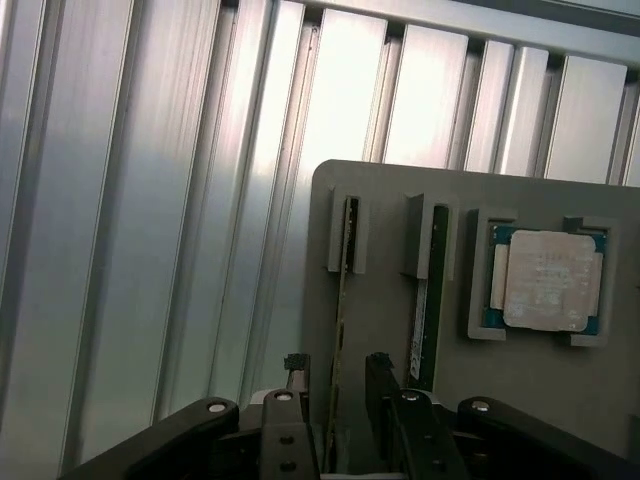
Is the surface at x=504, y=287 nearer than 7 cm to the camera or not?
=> No.
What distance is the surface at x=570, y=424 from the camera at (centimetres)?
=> About 18.5 cm.
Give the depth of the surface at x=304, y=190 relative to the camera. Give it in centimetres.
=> About 18.6 cm.
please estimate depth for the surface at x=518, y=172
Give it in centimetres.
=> About 19.0 cm.
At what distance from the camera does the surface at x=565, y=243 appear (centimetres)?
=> About 16.9 cm.
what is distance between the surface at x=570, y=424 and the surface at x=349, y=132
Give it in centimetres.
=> About 17.4 cm.
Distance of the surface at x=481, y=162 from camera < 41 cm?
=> Yes.
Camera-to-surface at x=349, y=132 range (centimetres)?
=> About 18.7 cm.
